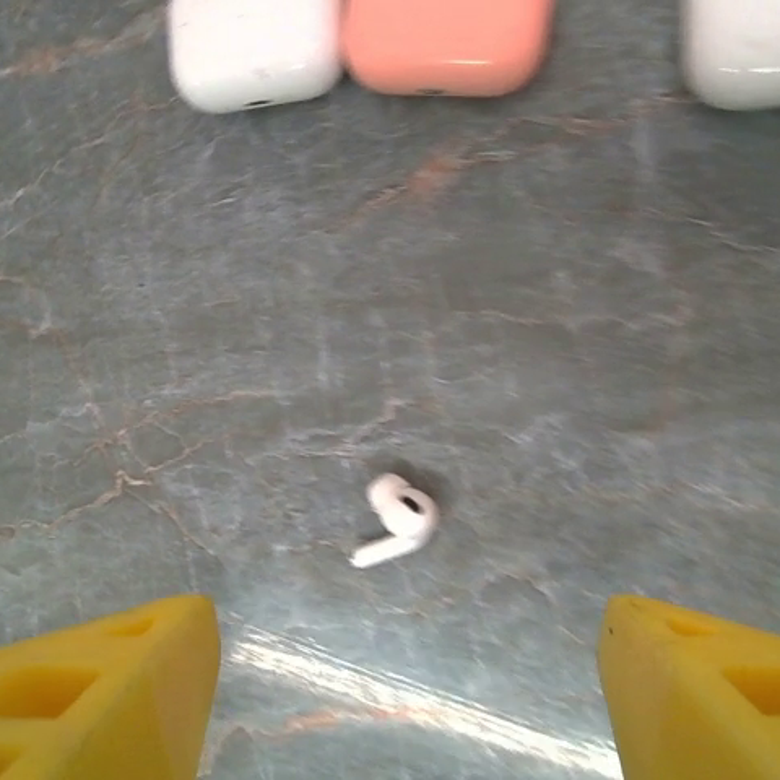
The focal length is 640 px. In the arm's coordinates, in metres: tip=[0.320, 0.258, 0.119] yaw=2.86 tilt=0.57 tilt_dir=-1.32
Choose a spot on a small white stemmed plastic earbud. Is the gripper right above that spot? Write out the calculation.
Small white stemmed plastic earbud: pixel (408, 512)
Going straight down, the gripper lands at: (513, 513)
Gap right in the picture ≈ -0.028 m
Gap up in the picture ≈ 0.001 m
Picture right, in the arm's axes = (cos(yaw), sin(yaw)) = (cos(2.86), sin(2.86)) = (-0.961, 0.278)
Picture up, in the arm's axes = (-sin(yaw), cos(yaw)) = (-0.278, -0.961)
Move = gap right · picture right + gap up · picture up = -0.028 · (-0.961, 0.278) + 0.001 · (-0.278, -0.961) = (0.027, -0.009) m
Target = tip + move = (0.320, 0.258) + (0.027, -0.009) = (0.347, 0.249) m
Length of the move = √(0.027² + (-0.009)²) = 0.028 m
Lined up (within 0.02 m)? 0.028 ≥ 0.02, so no
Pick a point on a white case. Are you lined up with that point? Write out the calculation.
White case: pixel (242, 56)
Going straight down, the gripper lands at: (513, 513)
Gap right in the picture ≈ -0.078 m
Gap up in the picture ≈ 0.140 m
Picture right, in the arm's axes = (cos(yaw), sin(yaw)) = (cos(2.86), sin(2.86)) = (-0.961, 0.278)
Picture up, in the arm's axes = (-sin(yaw), cos(yaw)) = (-0.278, -0.961)
Move = gap right · picture right + gap up · picture up = -0.078 · (-0.961, 0.278) + 0.140 · (-0.278, -0.961) = (0.036, -0.156) m
Target = tip + move = (0.320, 0.258) + (0.036, -0.156) = (0.356, 0.102) m
Length of the move = √(0.036² + (-0.156)²) = 0.160 m
Lined up (within 0.02 m)? 0.160 ≥ 0.02, so no
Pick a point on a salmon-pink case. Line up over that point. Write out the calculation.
Salmon-pink case: pixel (405, 47)
Going straight down, the gripper lands at: (513, 513)
Gap right in the picture ≈ -0.026 m
Gap up in the picture ≈ 0.134 m
Picture right, in the arm's axes = (cos(yaw), sin(yaw)) = (cos(2.86), sin(2.86)) = (-0.961, 0.278)
Picture up, in the arm's axes = (-sin(yaw), cos(yaw)) = (-0.278, -0.961)
Move = gap right · picture right + gap up · picture up = -0.026 · (-0.961, 0.278) + 0.134 · (-0.278, -0.961) = (-0.012, -0.136) m
Target = tip + move = (0.320, 0.258) + (-0.012, -0.136) = (0.308, 0.122) m
Length of the move = √((-0.012)² + (-0.136)²) = 0.137 m
Lined up before moving (within 0.02 m)? 0.137 ≥ 0.02, so no
